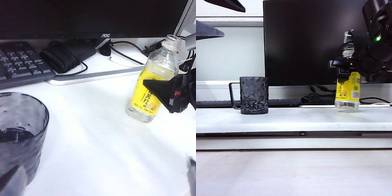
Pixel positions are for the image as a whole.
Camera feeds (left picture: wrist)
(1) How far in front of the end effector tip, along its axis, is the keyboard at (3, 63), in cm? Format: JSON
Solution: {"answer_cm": 30.5}
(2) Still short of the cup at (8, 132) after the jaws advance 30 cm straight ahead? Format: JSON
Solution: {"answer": false}
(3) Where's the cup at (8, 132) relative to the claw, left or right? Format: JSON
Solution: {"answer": "left"}
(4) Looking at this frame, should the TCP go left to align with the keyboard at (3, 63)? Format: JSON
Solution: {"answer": true}
